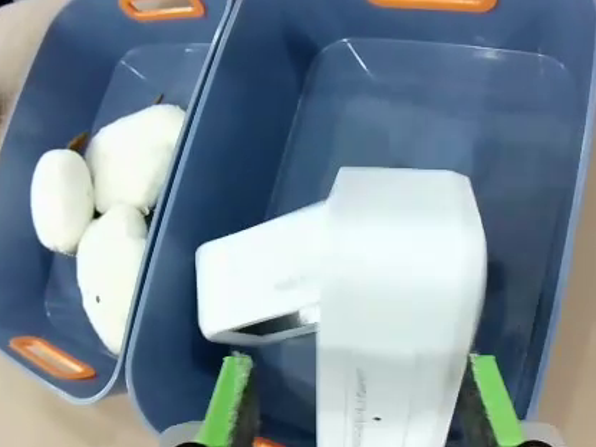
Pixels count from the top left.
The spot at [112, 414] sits 382 millimetres from the camera.
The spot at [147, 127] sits 357 millimetres from the camera.
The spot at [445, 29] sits 298 millimetres from the camera.
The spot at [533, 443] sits 96 millimetres from the camera.
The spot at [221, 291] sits 253 millimetres from the camera.
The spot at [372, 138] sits 325 millimetres from the camera.
